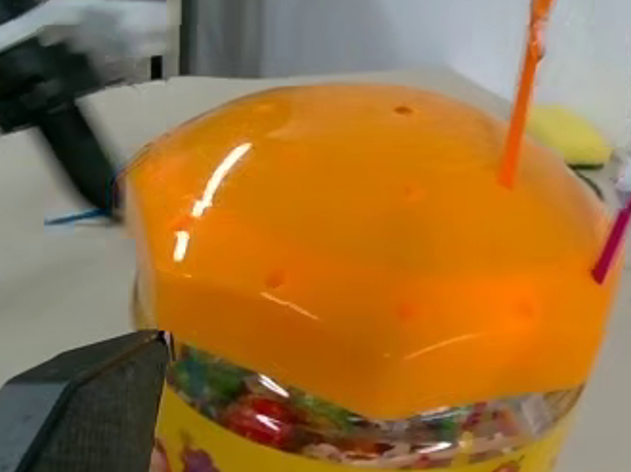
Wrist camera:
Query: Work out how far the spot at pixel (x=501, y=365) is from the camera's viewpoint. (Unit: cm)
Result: 16.8 centimetres.
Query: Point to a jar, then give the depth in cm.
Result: (x=354, y=396), 16.6 centimetres
